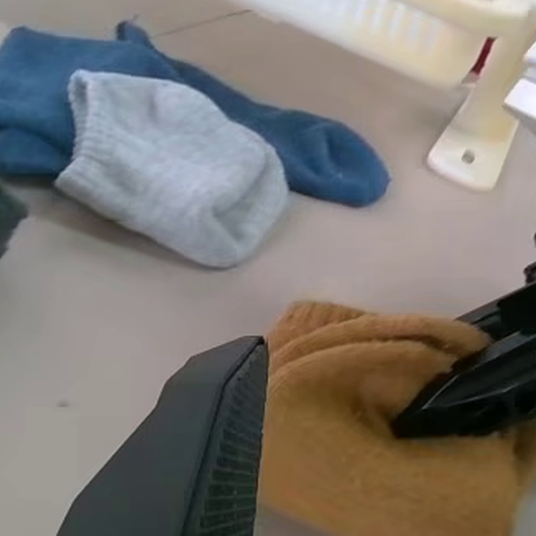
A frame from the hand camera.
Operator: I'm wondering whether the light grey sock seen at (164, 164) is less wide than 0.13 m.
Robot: yes
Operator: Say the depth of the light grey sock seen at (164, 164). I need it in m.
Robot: 0.261 m
